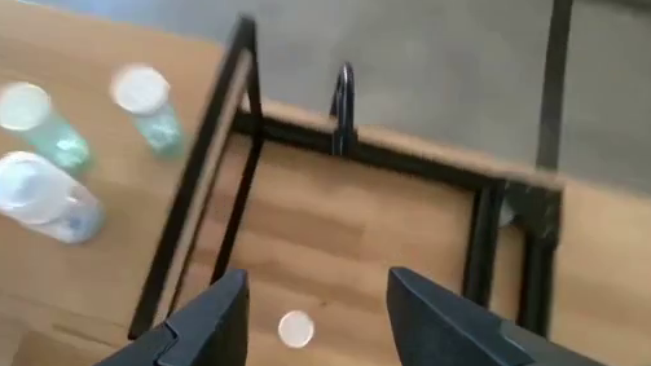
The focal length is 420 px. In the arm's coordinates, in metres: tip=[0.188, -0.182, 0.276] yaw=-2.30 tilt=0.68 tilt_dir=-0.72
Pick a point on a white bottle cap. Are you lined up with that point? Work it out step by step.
White bottle cap: at (297, 329)
Spot straight below the gripper: (300, 331)
Error right in the picture ≈ -0.003 m
Error up in the picture ≈ 0.002 m
Picture right, in the arm's axes = (cos(yaw), sin(yaw)) = (cos(-2.30), sin(-2.30)) = (-0.666, -0.746)
Picture up, in the arm's axes = (-sin(yaw), cos(yaw)) = (0.746, -0.666)
Move = error right × picture right + error up × picture up = -0.003 × (-0.666, -0.746) + 0.002 × (0.746, -0.666) = (0.003, 0.001) m
New position = tip + move = (0.188, -0.182) + (0.003, 0.001) = (0.191, -0.181) m
Length of the move = √(0.003² + 0.001²) = 0.003 m
Lined up (within 0.02 m)? 0.003 < 0.02, so yes
